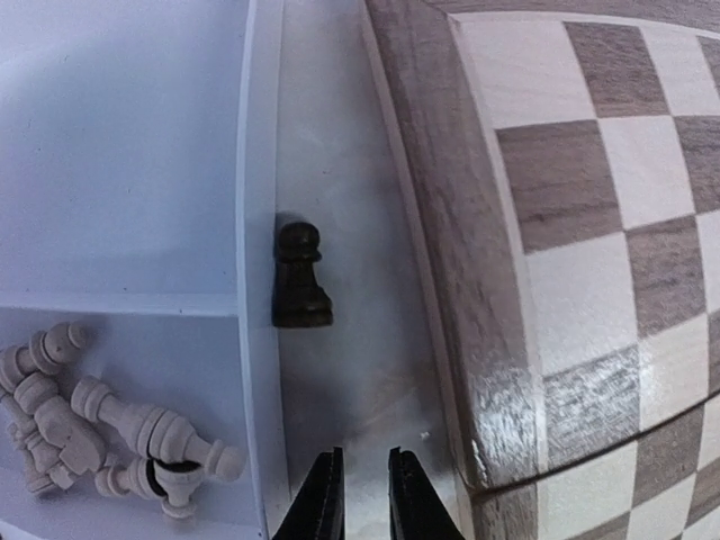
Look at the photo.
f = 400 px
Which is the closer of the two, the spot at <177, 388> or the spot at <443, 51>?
The spot at <443, 51> is nearer.

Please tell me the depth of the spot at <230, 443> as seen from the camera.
Estimated at 11.0 centimeters.

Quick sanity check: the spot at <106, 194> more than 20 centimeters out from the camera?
no

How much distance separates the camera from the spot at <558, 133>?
Its depth is about 8.6 centimeters.

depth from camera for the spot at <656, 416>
Looks like 8.8 centimeters.

